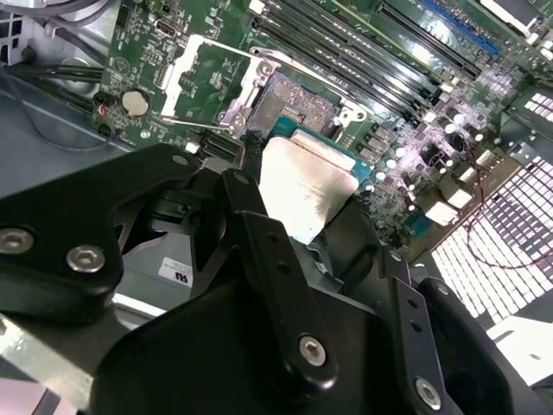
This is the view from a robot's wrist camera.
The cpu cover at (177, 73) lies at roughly 0.214 metres from the camera.
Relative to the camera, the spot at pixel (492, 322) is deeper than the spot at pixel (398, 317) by 0.139 metres.
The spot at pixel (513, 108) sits 0.260 metres from the camera.
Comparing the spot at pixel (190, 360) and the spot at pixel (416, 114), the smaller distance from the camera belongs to the spot at pixel (190, 360).
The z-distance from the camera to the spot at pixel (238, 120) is 0.271 metres.
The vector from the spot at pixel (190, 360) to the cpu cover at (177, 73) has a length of 0.197 metres.
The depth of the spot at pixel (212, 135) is 0.285 metres.
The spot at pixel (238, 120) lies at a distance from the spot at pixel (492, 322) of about 0.229 metres.
